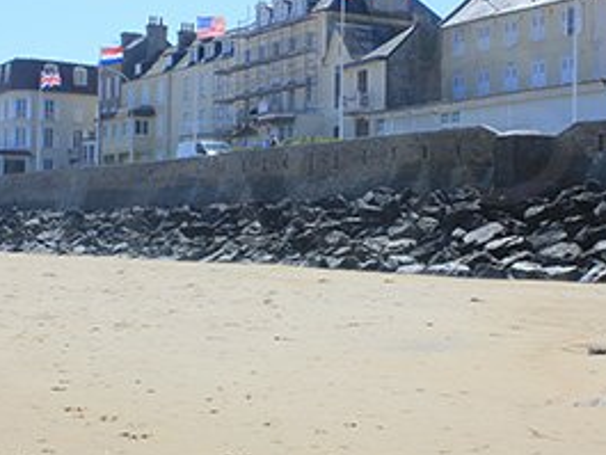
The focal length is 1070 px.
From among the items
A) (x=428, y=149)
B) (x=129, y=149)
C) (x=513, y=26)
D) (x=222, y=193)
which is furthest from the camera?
(x=129, y=149)

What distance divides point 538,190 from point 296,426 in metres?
19.8

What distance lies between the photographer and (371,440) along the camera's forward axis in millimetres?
6914

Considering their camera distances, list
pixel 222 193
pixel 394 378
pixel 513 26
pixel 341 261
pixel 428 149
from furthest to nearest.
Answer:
1. pixel 513 26
2. pixel 222 193
3. pixel 428 149
4. pixel 341 261
5. pixel 394 378

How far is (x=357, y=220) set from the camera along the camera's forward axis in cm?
2777

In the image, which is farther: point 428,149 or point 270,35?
point 270,35

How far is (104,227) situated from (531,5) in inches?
837

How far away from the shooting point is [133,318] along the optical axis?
1414cm

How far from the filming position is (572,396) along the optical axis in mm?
8191

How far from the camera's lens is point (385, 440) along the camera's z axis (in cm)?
691

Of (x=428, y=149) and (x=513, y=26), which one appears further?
(x=513, y=26)

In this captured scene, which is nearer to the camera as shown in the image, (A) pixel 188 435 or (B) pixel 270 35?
(A) pixel 188 435

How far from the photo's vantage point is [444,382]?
9.08 meters

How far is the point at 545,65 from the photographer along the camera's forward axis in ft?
152

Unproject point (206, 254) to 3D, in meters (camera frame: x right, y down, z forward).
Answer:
(-2.64, 0.75, 29.69)

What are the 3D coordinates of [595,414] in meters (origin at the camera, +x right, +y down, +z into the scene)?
(2.01, 1.29, 7.36)

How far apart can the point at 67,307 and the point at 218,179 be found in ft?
75.3

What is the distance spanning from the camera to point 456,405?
8.01 meters

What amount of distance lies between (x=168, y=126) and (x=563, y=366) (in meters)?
63.3

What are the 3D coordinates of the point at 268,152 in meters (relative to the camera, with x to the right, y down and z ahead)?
(-1.15, -2.54, 36.00)

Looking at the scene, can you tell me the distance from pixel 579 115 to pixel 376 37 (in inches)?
781

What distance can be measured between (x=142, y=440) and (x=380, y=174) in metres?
24.1

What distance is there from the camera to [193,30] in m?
75.6
